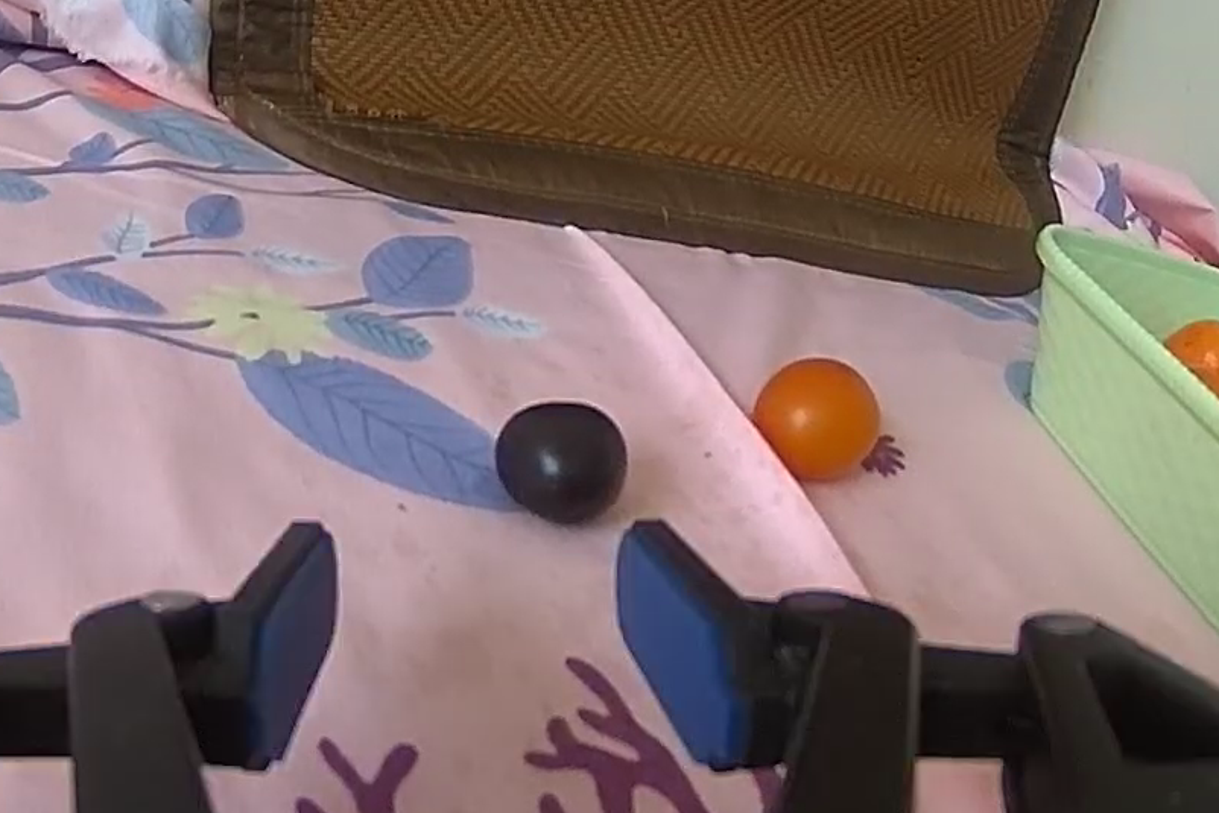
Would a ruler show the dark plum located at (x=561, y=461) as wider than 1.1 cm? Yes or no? yes
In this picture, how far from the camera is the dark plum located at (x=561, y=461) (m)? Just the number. 0.217
